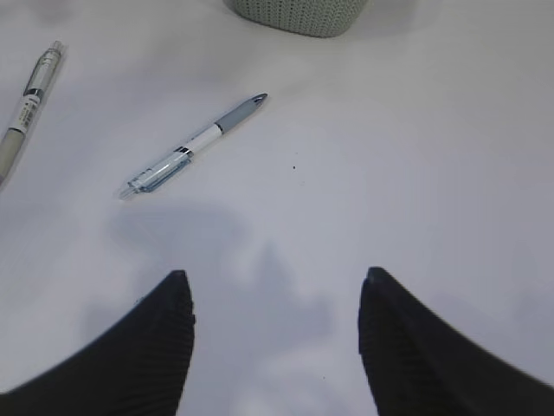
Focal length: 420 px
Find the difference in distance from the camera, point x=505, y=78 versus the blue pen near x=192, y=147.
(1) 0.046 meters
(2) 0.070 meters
2
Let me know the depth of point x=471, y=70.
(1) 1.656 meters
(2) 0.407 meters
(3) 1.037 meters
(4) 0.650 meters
2
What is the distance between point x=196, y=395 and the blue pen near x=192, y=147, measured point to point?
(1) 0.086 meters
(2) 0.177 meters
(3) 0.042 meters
2
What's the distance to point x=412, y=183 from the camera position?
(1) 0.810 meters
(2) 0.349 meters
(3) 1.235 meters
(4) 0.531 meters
2
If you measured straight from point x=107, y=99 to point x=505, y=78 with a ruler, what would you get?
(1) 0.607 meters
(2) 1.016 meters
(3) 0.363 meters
3
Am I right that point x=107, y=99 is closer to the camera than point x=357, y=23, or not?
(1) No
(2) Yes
2
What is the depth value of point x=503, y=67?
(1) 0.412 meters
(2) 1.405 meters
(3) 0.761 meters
1
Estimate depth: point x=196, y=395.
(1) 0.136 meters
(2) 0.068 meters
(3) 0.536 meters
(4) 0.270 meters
4
